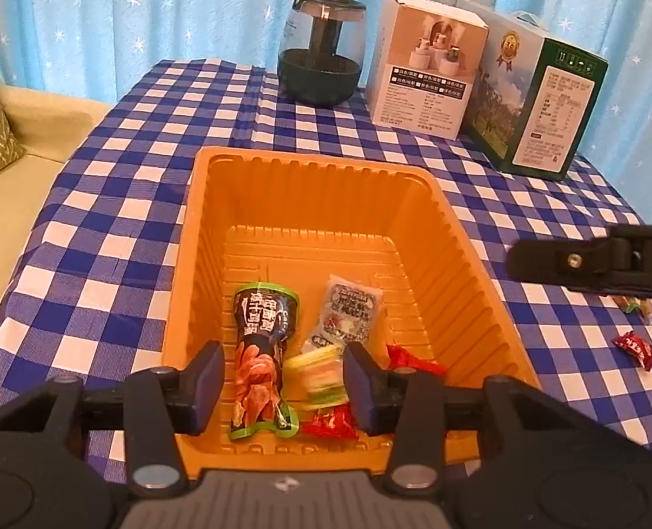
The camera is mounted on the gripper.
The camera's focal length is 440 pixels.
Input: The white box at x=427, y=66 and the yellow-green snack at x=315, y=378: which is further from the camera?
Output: the white box
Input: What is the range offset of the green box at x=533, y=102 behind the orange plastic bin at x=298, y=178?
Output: around 0.134 metres
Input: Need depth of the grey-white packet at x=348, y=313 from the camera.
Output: around 0.312 metres
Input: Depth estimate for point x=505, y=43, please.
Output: around 0.537 metres
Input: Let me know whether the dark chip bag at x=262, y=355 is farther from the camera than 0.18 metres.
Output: yes
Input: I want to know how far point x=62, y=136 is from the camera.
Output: around 0.937 metres
